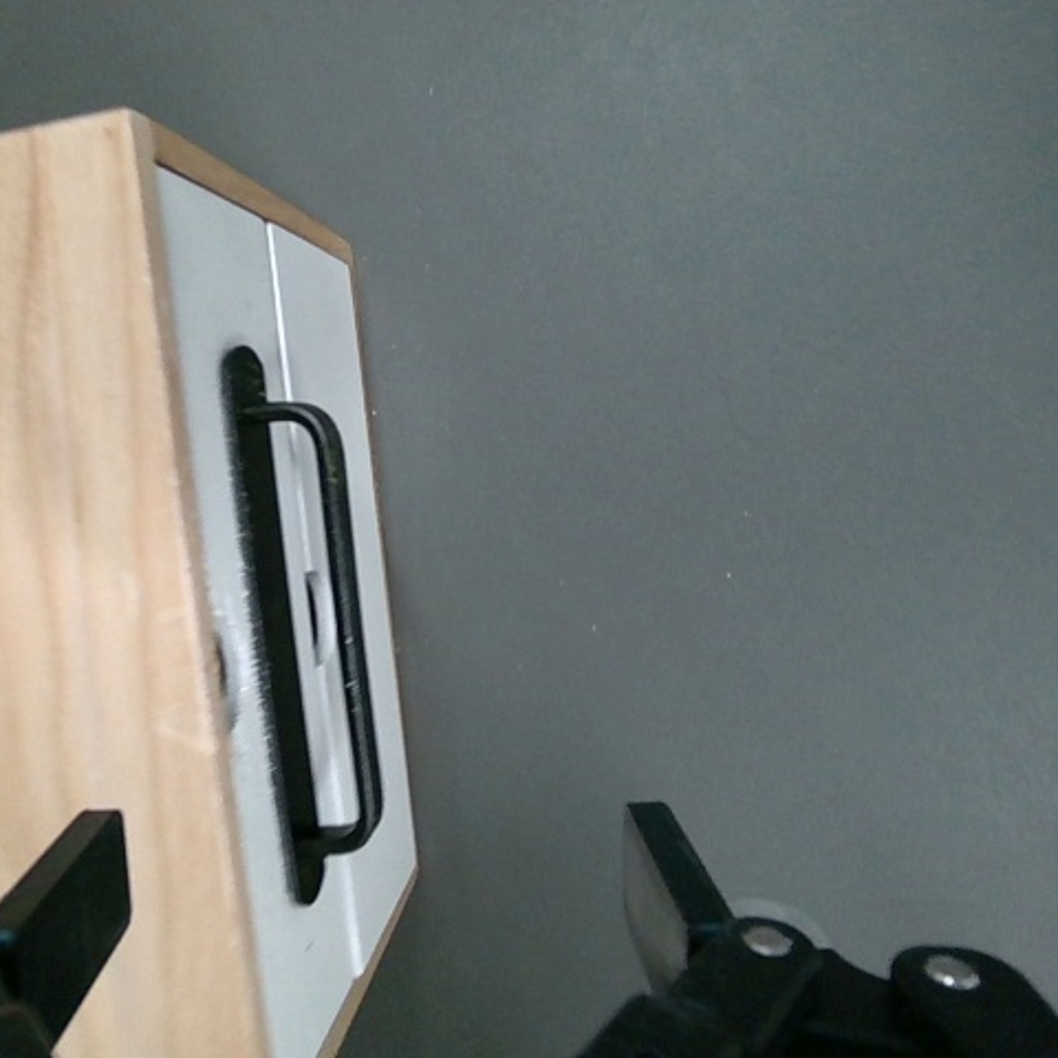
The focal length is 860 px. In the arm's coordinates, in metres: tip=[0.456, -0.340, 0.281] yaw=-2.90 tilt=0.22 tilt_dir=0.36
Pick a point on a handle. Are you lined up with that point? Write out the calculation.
Handle: at (344, 578)
Spot straight below the gripper: (534, 594)
Error right in the picture: about -0.051 m
Error up in the picture: about 0.033 m
Picture right, in the arm's axes = (cos(yaw), sin(yaw)) = (cos(-2.90), sin(-2.90)) = (-0.971, -0.239)
Picture up, in the arm's axes = (-sin(yaw), cos(yaw)) = (0.239, -0.971)
Move = error right * picture right + error up * picture up = -0.051 * (-0.971, -0.239) + 0.033 * (0.239, -0.971) = (0.057, -0.020) m
Goal = tip + move = (0.456, -0.340) + (0.057, -0.020) = (0.513, -0.360) m
Length of the move = sqrt(0.057^2 + (-0.020)^2) = 0.060 m
Lined up (within 0.02 m)? 0.060 >= 0.02, so no
